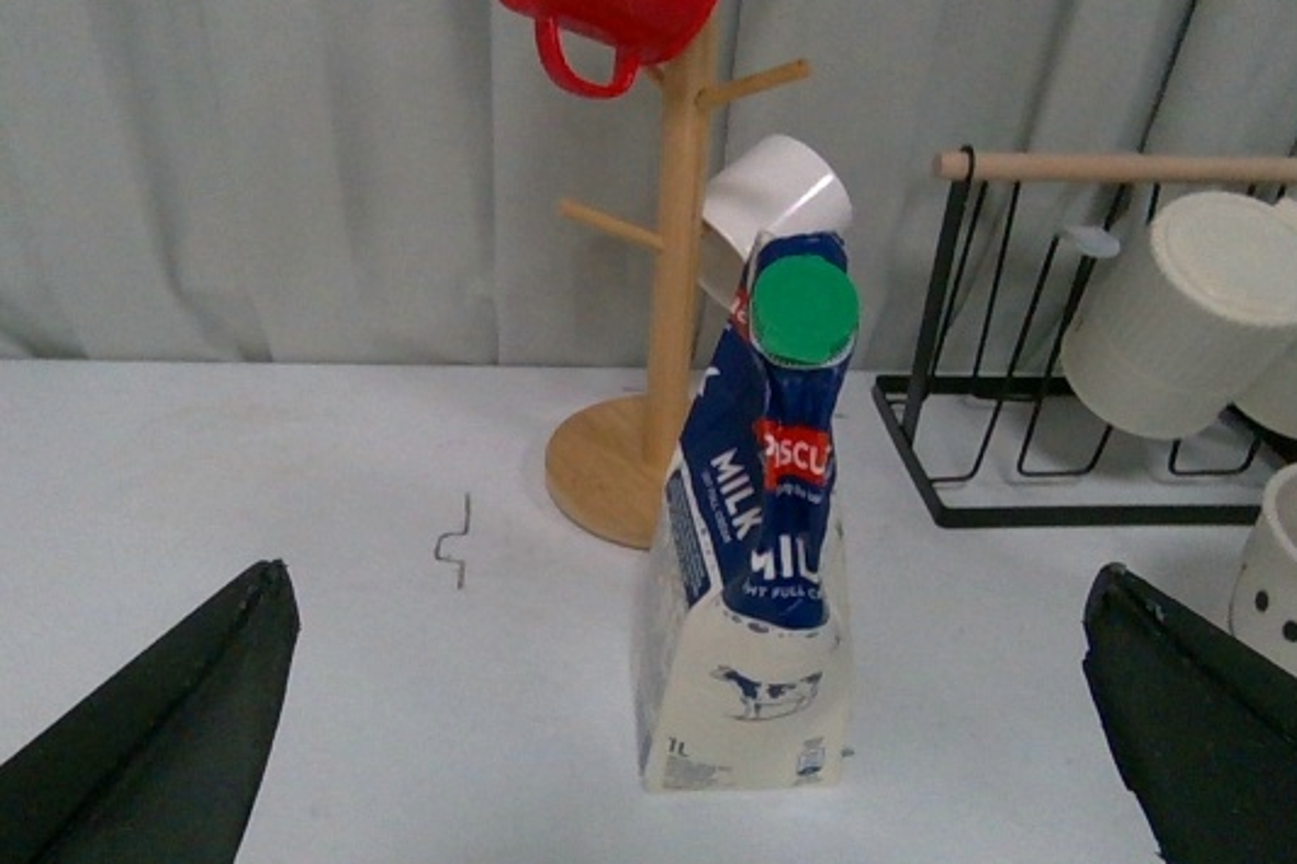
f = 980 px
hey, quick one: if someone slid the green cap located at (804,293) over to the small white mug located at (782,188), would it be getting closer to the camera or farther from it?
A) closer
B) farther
B
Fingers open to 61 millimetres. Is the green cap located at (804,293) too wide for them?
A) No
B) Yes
A
